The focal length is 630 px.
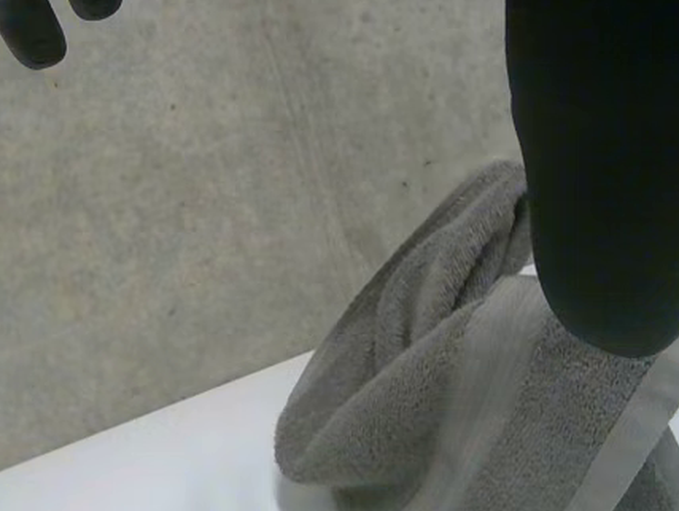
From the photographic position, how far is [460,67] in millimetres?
761

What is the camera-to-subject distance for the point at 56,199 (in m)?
0.64

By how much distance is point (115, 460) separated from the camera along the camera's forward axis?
0.61 m

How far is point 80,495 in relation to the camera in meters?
0.56

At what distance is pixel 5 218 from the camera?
24.84 inches

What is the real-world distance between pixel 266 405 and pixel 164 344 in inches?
5.81

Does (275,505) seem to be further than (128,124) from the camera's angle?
No

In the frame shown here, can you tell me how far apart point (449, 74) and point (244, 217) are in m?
0.30

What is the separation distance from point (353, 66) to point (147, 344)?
0.40 m

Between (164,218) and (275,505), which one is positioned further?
(164,218)

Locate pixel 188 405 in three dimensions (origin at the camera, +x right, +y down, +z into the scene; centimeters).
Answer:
(-16.9, 16.6, 69.6)

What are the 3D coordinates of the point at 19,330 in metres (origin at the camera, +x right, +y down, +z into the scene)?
(-0.345, 0.081, 0.653)

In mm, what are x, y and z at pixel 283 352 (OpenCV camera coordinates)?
(-67, 114, 745)

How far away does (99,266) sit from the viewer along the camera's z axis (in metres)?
0.67

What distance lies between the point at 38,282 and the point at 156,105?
0.23 m

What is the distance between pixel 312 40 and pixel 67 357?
0.45 meters

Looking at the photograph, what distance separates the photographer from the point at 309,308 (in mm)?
748

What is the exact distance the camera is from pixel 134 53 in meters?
0.65

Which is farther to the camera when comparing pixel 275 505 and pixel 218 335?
pixel 218 335

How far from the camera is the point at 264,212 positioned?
71.5 centimetres

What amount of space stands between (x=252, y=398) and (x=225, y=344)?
0.275 feet
